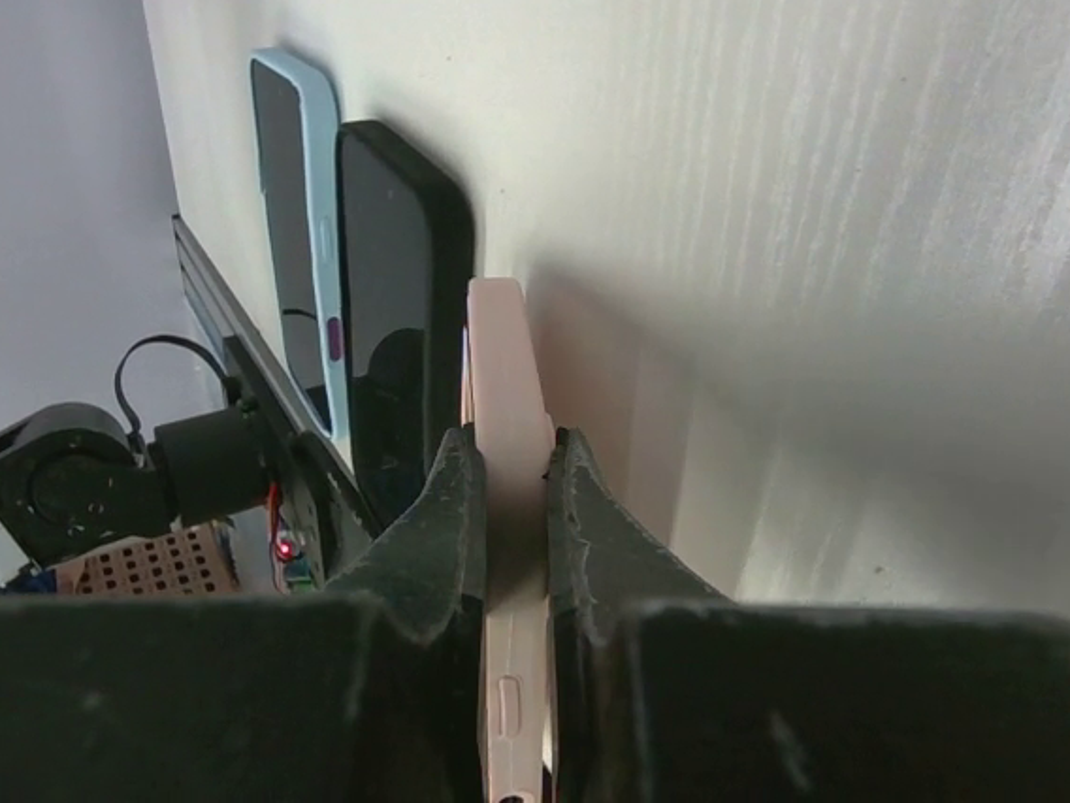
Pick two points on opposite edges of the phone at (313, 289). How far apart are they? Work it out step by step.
Real size ≈ 15.2 cm
Endpoints: (290, 54), (327, 433)
Apparent size = sqrt((327 - 290)^2 + (433 - 54)^2) = 381 px
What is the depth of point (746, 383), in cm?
13.3
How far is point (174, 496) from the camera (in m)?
0.446
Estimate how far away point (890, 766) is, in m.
0.030
